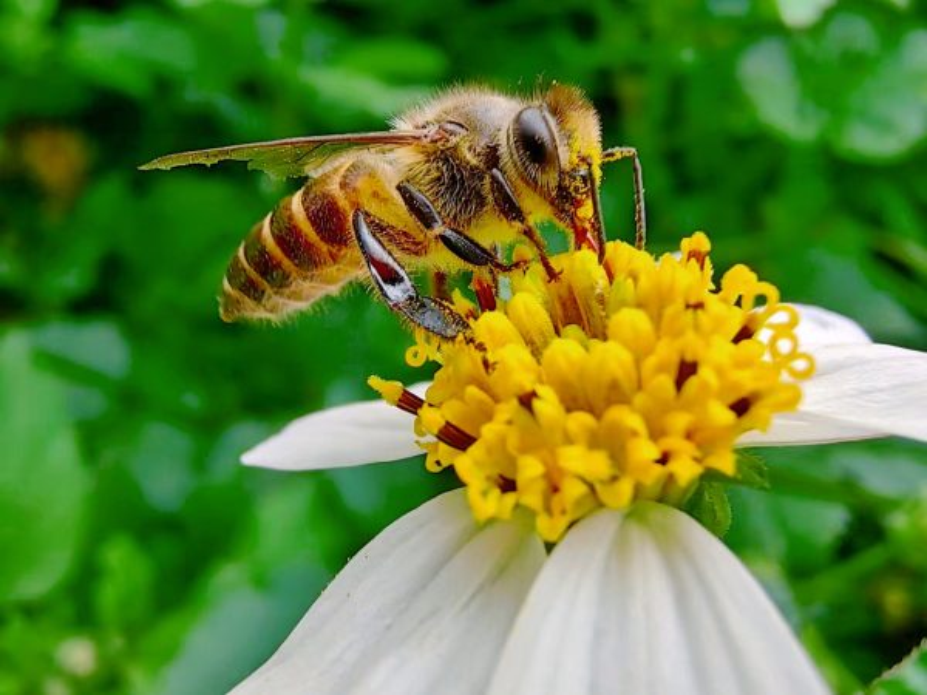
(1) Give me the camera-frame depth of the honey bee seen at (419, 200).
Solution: around 5.4 cm
